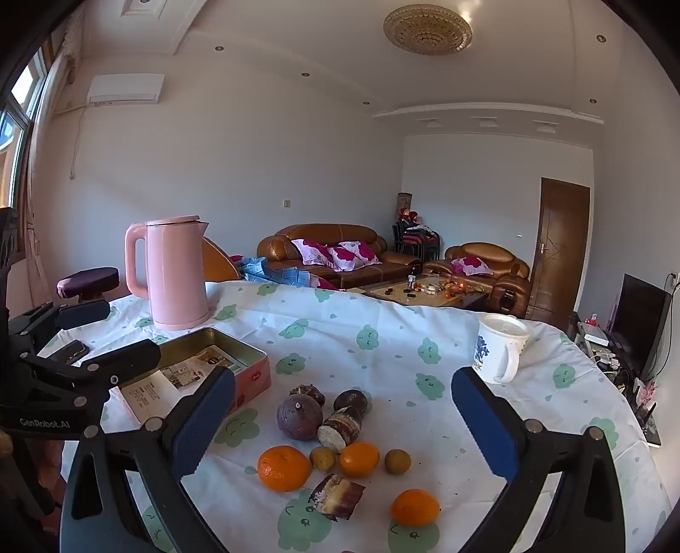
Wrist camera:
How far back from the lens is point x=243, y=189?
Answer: 2.56 m.
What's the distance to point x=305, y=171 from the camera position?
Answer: 3.08 m.
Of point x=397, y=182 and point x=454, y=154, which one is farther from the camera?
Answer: Point x=397, y=182.
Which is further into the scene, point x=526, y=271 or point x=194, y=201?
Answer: Point x=526, y=271.
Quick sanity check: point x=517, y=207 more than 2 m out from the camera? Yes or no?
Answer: Yes.
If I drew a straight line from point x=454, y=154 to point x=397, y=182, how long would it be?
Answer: 1.22 m.
